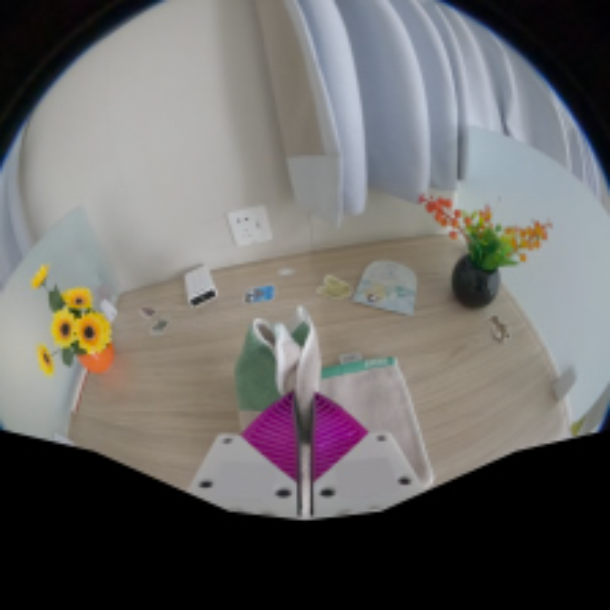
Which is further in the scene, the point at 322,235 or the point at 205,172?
the point at 322,235

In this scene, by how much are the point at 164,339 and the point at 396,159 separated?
1.831ft

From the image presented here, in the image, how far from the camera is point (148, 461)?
0.234 m

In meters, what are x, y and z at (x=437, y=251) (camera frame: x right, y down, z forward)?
(0.321, -0.127, 0.508)

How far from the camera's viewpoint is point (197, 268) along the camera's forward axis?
1.836ft

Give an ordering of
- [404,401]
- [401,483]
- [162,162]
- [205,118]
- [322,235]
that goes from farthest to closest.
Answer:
[322,235], [162,162], [205,118], [404,401], [401,483]

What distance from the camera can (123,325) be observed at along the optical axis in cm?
46.8

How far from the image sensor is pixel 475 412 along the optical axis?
0.240 meters

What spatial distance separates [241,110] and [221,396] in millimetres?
504

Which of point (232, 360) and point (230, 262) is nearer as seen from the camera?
point (232, 360)

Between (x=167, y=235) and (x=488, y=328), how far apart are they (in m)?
0.710

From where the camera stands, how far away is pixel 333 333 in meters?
0.381

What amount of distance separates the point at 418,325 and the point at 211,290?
16.19 inches

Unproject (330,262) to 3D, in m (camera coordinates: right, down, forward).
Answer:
(0.057, -0.092, 0.522)

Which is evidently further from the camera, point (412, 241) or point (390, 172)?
point (412, 241)

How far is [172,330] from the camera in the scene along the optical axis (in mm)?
433

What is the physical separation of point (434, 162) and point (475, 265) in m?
0.245

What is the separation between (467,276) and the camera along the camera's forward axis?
345mm

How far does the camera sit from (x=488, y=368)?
280 mm

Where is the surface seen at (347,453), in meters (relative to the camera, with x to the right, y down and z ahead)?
(0.018, 0.063, 0.085)

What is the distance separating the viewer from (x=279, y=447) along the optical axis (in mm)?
91

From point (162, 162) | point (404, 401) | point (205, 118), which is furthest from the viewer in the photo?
point (162, 162)

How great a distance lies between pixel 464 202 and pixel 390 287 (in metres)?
0.312
